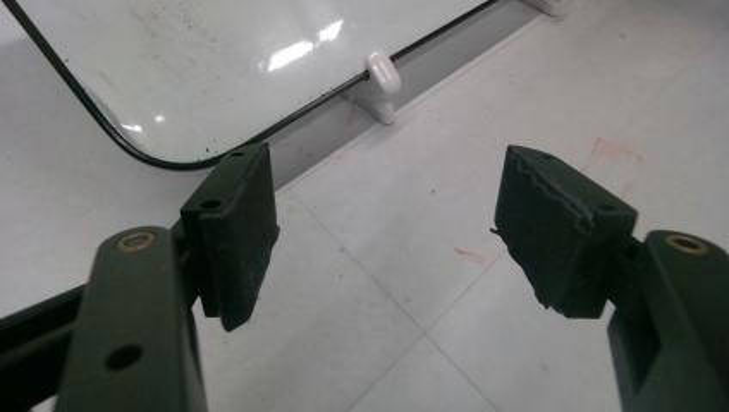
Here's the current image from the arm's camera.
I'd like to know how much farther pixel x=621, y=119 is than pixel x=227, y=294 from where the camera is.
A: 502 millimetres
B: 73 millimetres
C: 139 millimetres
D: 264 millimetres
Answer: C
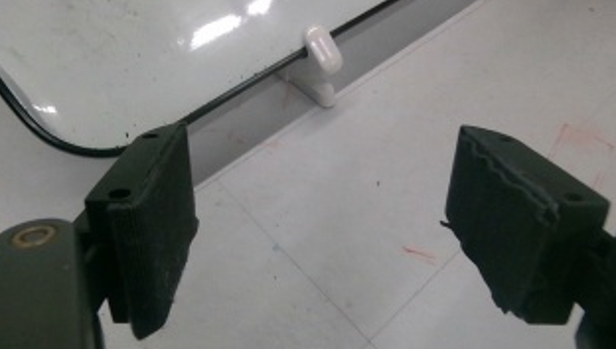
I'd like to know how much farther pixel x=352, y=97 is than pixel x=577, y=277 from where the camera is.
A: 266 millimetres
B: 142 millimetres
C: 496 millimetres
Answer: B
